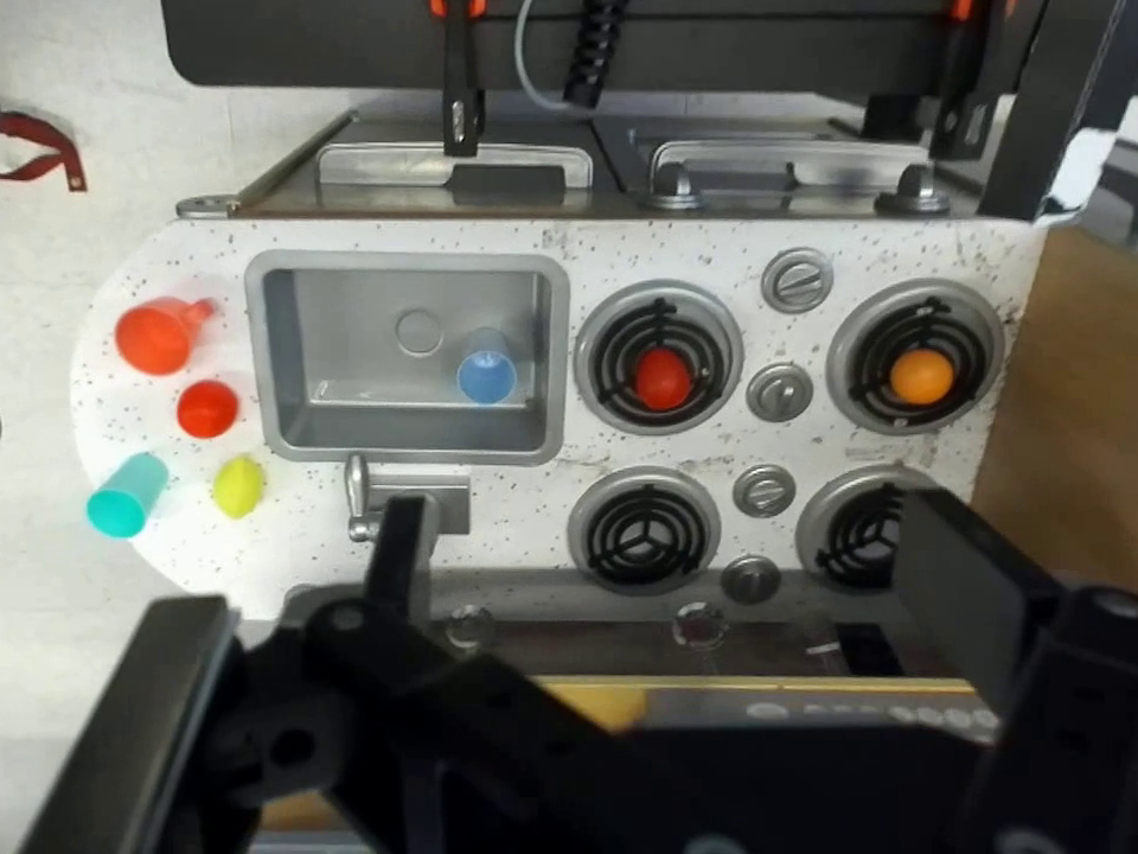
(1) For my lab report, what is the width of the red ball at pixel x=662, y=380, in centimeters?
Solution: 5 cm
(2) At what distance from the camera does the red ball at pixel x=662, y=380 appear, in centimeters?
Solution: 67 cm
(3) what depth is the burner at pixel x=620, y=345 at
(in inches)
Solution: 27 in
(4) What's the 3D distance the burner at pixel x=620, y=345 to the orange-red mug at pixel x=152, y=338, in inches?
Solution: 14 in
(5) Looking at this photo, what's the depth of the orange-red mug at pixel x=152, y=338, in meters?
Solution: 0.65 m
